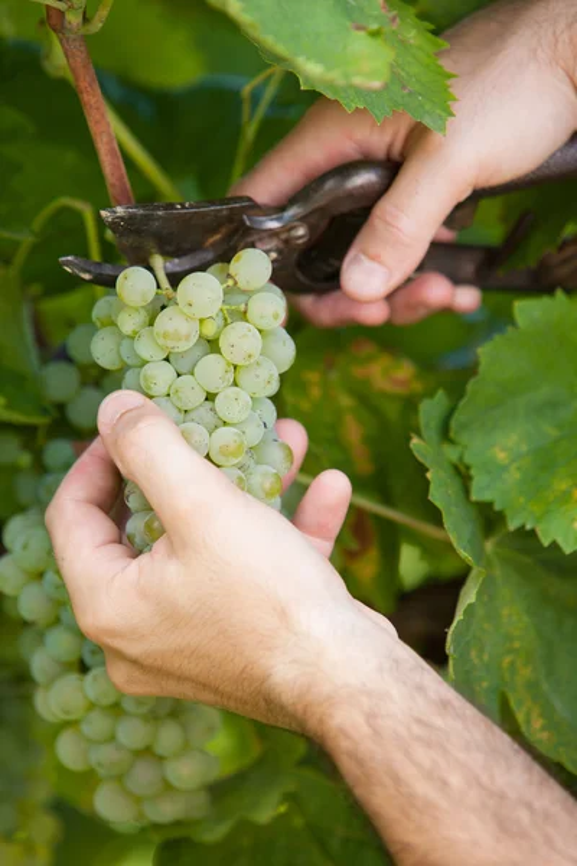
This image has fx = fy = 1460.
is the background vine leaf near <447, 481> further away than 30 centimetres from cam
yes

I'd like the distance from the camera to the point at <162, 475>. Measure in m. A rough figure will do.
From where the picture was taken, the point at <162, 475> is about 0.55 metres away.

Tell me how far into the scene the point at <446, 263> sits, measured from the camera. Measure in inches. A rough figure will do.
The point at <446, 263> is at a depth of 31 inches.

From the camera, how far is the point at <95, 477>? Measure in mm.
The point at <95, 477> lies at roughly 623 millimetres from the camera.

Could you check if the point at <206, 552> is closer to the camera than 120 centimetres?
yes

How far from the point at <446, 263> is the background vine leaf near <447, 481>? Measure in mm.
The vector from the background vine leaf near <447, 481> to the point at <446, 263> has a length of 154 millimetres.

